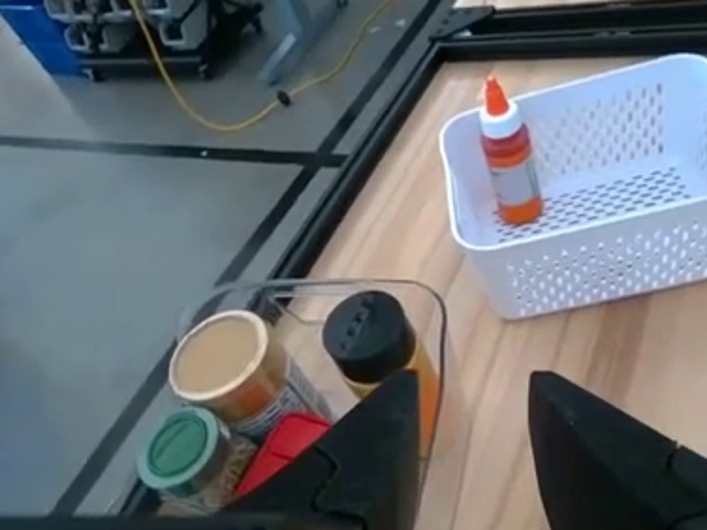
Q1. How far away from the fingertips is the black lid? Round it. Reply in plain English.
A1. 0.20 metres from the fingertips.

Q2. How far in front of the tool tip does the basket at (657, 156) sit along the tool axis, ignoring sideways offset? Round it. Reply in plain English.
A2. Roughly 0.38 metres.

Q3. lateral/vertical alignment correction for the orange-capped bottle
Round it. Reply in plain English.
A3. Jog 0.04 metres to the right and 0.02 metres up.

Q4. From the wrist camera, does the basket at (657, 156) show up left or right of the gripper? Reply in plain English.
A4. Right, judging by the image.

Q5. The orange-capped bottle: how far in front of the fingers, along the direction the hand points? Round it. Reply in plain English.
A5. The orange-capped bottle is 0.34 metres ahead.

